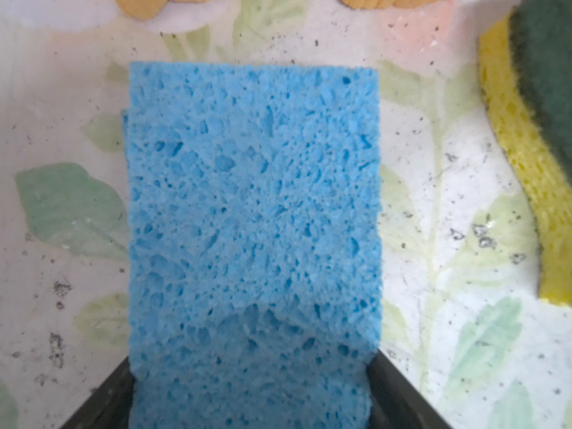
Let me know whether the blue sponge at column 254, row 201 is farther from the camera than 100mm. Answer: Nope.
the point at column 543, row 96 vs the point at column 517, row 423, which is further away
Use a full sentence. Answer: When the point at column 543, row 96 and the point at column 517, row 423 are compared by camera distance, the farther is the point at column 517, row 423.
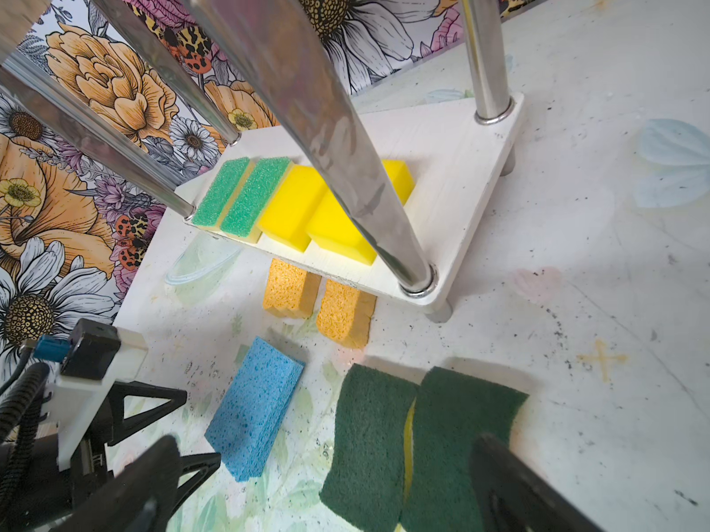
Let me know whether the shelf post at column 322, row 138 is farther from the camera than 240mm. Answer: Nope.
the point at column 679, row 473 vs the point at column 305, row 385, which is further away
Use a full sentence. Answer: When the point at column 679, row 473 and the point at column 305, row 385 are compared by camera distance, the farther is the point at column 305, row 385.
